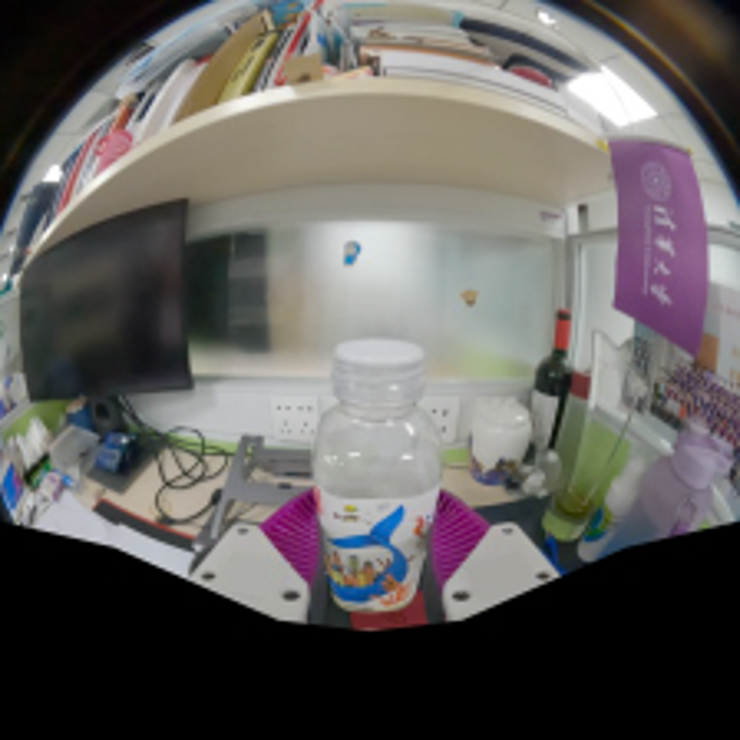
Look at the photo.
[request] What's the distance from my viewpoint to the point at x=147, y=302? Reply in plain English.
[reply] It's 35 cm away.
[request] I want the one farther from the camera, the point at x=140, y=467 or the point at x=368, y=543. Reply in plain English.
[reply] That would be the point at x=140, y=467.
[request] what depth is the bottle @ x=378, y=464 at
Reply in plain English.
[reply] The bottle @ x=378, y=464 sits about 9 cm away.
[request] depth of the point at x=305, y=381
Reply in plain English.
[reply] Depth: 47 cm.
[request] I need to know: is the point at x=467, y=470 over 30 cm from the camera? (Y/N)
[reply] Y
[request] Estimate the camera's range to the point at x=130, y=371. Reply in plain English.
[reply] 36 cm, roughly.
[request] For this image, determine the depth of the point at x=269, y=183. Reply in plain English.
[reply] 34 cm, roughly.
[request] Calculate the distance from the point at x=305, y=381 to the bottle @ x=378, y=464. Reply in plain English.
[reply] Approximately 40 cm.
